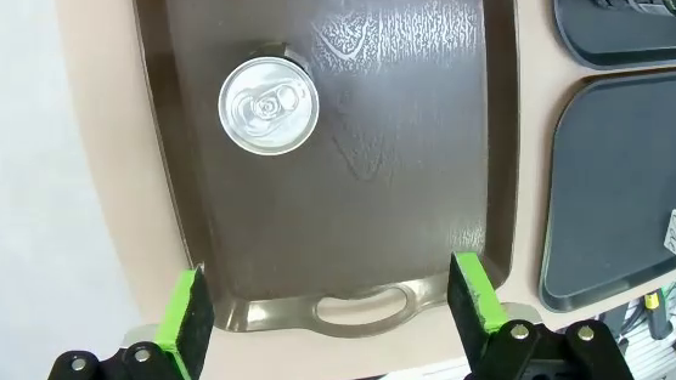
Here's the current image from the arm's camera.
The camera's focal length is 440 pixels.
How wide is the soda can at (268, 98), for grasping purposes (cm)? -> Best guess: 5.2 centimetres.
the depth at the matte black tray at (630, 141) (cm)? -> The matte black tray at (630, 141) sits about 38.2 centimetres away.
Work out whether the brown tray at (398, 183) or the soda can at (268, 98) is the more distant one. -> The brown tray, it's more distant.
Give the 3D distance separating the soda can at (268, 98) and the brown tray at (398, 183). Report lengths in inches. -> I'd say 7.2 inches.
